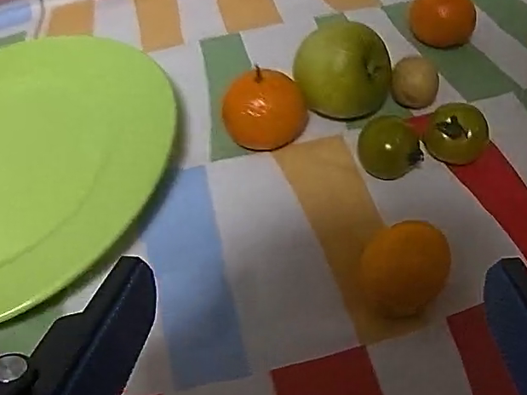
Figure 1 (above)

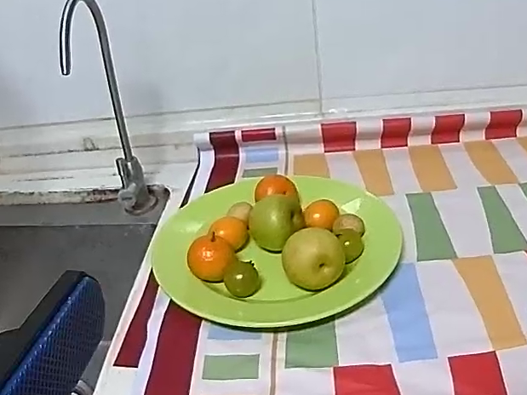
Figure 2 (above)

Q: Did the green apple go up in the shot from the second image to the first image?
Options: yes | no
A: yes
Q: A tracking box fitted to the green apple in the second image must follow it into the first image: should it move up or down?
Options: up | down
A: up
